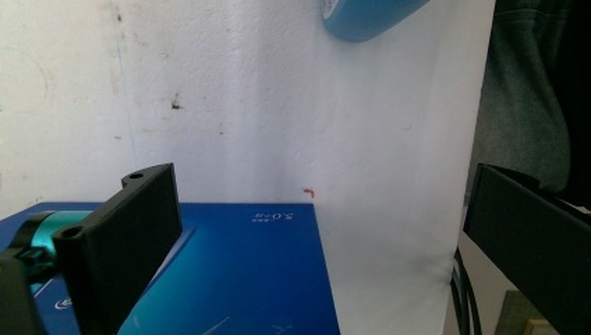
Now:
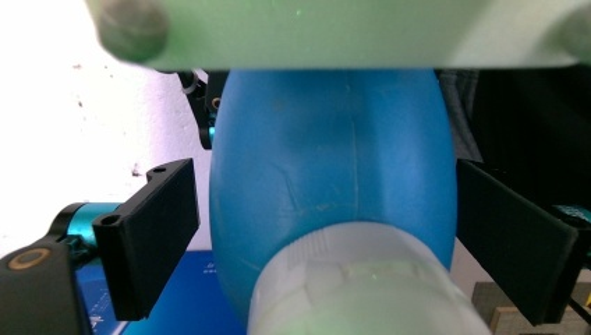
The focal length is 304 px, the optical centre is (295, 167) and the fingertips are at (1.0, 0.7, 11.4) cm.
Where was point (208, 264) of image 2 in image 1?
[255, 214]
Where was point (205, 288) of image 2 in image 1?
[253, 238]
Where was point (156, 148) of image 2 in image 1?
[202, 75]
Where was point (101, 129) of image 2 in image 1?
[139, 49]
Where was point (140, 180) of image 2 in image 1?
[179, 114]
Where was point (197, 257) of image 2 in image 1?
[242, 208]
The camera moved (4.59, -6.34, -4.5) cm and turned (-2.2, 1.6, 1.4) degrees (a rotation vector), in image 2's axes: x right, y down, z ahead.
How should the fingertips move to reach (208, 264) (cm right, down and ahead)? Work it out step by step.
Match in image 1: (255, 214)
Lens distortion: small
With the camera's turn undone = (255, 214) rotated by (2.2, -1.6, -1.4) degrees = (248, 203)
Shift in y = 203 - 264 = -61 px
Pixels from centre = 203 - 167 = 36 px
Depth = (focal length · move down - pixels from centre · move ahead) / shift = (304 · (-6.34) - 36 · (-4.5)) / (-61) = (-1927.36 - (-162)) / (-61) = -1765.36 / (-61) = 28.9 cm
Right of the camera = (x - centre x) · depth / focal length = (208 - 295) · 28.9 / 304 = -8.3 cm
Down from the camera = (y - centre y) · depth / focal length = (264 - 167) · 28.9 / 304 = 9.2 cm
From the fingertips = (right, down, depth) - fingertips = (-8.3, 9.2, 28.9) - (1.0, 0.7, 11.4) = (-9.3, 8.5, 17.5) cm
Between the fingers? no
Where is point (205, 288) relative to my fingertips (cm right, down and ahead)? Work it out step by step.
Match in image 1: (253, 238)
Lens distortion: small
With the camera's turn undone = (253, 238) rotated by (2.2, -1.6, -1.4) degrees = (246, 227)
Shift in y = 227 - 288 = -61 px
Pixels from centre = 227 - 167 = 60 px
Depth = (focal length · move down - pixels from centre · move ahead) / shift = (304 · (-6.34) - 60 · (-4.5)) / (-61) = (-1927.36 - (-270)) / (-61) = -1657.36 / (-61) = 27.2 cm
Right of the camera = (x - centre x) · depth / focal length = (205 - 295) · 27.2 / 304 = -8.1 cm
Down from the camera = (y - centre y) · depth / focal length = (288 - 167) · 27.2 / 304 = 10.8 cm
From the fingertips = (right, down, depth) - fingertips = (-8.1, 10.8, 27.2) - (1.0, 0.7, 11.4) = (-9.1, 10.1, 15.8) cm
Between the fingers? no
